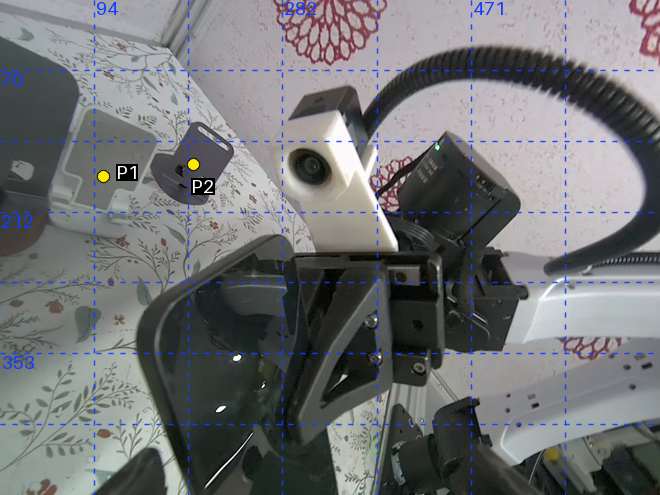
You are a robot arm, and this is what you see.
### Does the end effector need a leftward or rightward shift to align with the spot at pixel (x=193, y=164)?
left

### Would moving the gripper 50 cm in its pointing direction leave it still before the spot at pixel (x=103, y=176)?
No

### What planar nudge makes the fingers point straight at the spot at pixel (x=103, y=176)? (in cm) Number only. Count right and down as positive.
-19.8, -1.9

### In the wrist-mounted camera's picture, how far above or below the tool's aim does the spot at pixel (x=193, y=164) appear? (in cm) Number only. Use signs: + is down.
-0.9

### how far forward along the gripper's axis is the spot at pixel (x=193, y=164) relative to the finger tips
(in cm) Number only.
37.8

